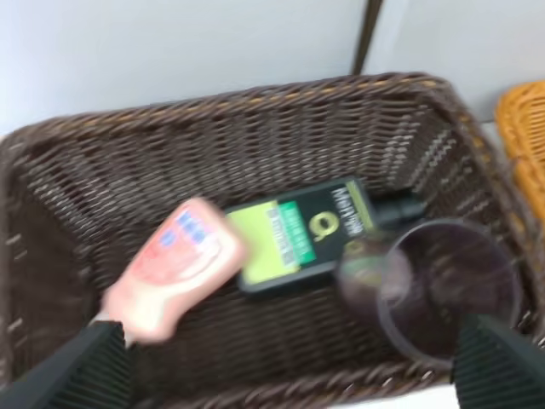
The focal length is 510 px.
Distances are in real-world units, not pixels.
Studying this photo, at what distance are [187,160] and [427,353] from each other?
192 mm

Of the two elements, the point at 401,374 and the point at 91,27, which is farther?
the point at 91,27

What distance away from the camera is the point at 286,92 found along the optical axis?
326 mm

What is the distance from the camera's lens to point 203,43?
1.085 ft

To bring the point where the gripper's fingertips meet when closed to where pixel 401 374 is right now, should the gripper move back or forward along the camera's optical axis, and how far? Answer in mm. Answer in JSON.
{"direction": "forward", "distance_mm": 127}

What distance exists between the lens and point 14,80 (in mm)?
330

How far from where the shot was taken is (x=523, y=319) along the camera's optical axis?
0.899ft

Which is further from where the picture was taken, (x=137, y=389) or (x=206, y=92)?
(x=206, y=92)

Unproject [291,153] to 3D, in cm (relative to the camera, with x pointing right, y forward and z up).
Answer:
(1.0, 36.1, 3.8)

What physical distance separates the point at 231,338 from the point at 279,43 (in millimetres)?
200

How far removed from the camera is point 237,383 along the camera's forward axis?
337mm

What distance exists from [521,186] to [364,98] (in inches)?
4.61

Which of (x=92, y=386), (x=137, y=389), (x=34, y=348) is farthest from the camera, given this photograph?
(x=137, y=389)

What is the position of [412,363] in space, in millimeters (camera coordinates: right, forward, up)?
(66, 253, -76)

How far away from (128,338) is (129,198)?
103 millimetres

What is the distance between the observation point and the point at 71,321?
0.323 metres

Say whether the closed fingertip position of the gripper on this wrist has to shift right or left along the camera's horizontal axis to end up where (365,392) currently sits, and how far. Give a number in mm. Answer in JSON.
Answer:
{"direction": "right", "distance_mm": 39}

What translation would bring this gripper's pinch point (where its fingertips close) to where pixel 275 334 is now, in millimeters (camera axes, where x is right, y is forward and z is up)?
(-4, 228, -56)

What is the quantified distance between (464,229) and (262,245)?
0.124 metres

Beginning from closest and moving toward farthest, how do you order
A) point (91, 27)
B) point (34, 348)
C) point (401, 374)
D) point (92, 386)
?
1. point (92, 386)
2. point (401, 374)
3. point (34, 348)
4. point (91, 27)

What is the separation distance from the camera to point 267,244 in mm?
332

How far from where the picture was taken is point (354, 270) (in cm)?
29.0

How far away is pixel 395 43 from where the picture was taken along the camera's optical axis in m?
0.329

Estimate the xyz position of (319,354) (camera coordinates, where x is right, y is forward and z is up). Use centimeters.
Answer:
(2.9, 34.7, -9.8)

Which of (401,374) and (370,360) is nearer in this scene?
(401,374)

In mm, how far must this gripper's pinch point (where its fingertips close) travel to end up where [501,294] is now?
179

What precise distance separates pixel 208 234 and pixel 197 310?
0.256 ft
